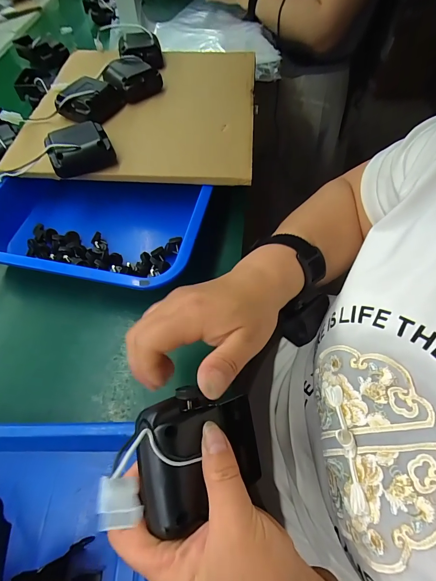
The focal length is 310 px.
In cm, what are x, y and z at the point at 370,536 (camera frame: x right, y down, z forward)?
(9.2, 14.9, 18.5)

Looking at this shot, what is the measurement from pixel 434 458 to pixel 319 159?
3.492ft

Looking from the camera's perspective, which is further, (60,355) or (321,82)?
(321,82)

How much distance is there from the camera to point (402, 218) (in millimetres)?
227

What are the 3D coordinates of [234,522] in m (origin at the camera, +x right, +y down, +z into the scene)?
(0.008, 0.122, 0.160)

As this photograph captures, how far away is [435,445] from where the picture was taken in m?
0.177

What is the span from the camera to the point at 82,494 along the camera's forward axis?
246 millimetres

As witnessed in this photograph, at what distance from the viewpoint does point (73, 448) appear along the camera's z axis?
0.262 metres

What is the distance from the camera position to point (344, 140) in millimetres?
1105

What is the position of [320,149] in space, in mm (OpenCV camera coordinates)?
(342, -474, 1025)

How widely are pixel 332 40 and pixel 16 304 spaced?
0.866 m

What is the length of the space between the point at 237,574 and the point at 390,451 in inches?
4.47

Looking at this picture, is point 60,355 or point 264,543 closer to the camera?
point 264,543

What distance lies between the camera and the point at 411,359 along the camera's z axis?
19.9 cm

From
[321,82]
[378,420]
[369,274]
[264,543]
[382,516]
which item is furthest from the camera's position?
[321,82]

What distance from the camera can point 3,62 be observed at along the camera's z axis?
0.640 m

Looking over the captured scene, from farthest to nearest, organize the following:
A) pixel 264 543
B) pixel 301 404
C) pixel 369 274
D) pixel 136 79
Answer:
pixel 136 79 → pixel 301 404 → pixel 369 274 → pixel 264 543

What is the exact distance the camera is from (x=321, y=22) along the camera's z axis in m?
0.722

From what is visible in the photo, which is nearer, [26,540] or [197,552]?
[197,552]

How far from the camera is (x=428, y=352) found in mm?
193

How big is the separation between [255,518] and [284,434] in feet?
0.563

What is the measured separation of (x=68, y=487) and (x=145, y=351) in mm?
155

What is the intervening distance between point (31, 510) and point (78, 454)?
4.9 centimetres
